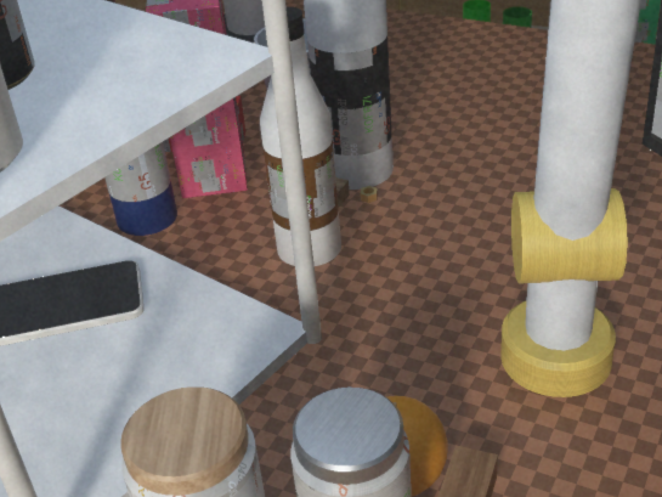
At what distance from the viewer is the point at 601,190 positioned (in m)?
0.626

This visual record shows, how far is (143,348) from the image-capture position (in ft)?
2.578

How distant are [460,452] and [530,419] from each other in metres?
0.078

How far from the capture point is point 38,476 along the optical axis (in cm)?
68.6

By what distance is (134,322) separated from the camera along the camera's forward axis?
812mm

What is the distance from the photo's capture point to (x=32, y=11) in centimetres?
72.9

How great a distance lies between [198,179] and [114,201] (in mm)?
91

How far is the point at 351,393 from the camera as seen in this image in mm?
566

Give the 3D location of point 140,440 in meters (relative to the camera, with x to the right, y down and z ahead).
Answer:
(-0.105, 0.106, 0.534)

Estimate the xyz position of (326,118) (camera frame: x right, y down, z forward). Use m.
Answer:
(-0.004, -0.108, 0.804)

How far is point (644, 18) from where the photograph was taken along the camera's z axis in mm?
2471

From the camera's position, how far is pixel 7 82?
61.9 centimetres

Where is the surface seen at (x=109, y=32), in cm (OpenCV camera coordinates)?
(-15.8, -15.4, 68.8)

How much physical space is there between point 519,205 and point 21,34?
34.8 centimetres

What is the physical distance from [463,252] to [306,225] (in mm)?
206

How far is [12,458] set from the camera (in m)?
0.562
